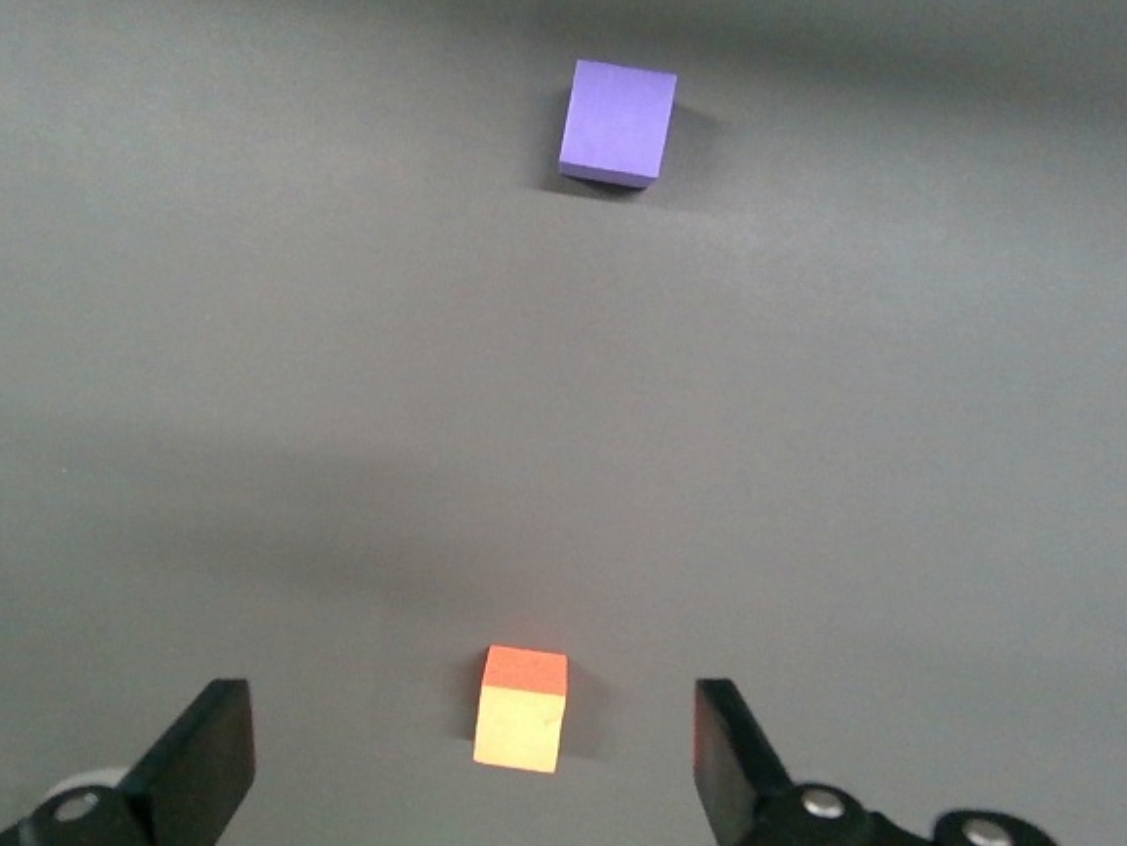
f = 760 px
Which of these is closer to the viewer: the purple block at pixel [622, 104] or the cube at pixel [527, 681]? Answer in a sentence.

Between the cube at pixel [527, 681] and the purple block at pixel [622, 104], the nearer to the camera turns out to be the purple block.

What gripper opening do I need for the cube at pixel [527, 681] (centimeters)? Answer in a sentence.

A gripper closing on the cube at pixel [527, 681] needs an opening of about 5.9cm.

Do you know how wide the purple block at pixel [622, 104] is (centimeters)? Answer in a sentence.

The true width of the purple block at pixel [622, 104] is 6.0cm.

